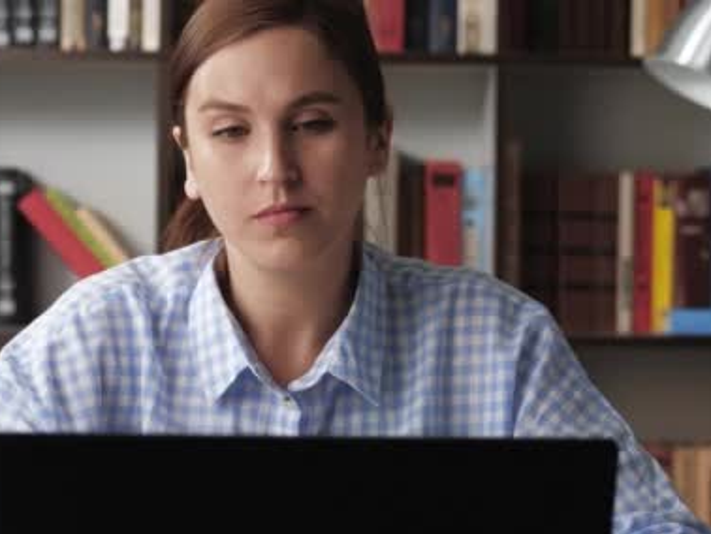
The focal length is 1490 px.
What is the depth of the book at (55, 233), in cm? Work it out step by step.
Endpoints: (25, 194), (92, 274)
Real size ~ 20.5 cm
Size in the image = sqrt((92 - 25)**2 + (274 - 194)**2) = 104 px
Depth = focal length * real size / size in the image = 1490 * 20.5 / 104 = 293.7 cm
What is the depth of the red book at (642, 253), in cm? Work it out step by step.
Endpoints: (644, 171), (641, 333)
Real size ~ 31.4 cm
Size in the image = sqrt((644 - 641)**2 + (333 - 171)**2) = 162 px
Depth = focal length * real size / size in the image = 1490 * 31.4 / 162 = 288.8 cm
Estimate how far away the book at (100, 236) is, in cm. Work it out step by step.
Endpoints: (80, 205), (123, 261)
Real size ~ 13.9 cm
Size in the image = sqrt((123 - 80)**2 + (261 - 205)**2) = 71 px
Depth = focal length * real size / size in the image = 1490 * 13.9 / 71 = 291.7 cm
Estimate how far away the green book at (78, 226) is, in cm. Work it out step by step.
Endpoints: (50, 186), (111, 266)
Real size ~ 19.7 cm
Size in the image = sqrt((111 - 50)**2 + (266 - 186)**2) = 101 px
Depth = focal length * real size / size in the image = 1490 * 19.7 / 101 = 290.6 cm
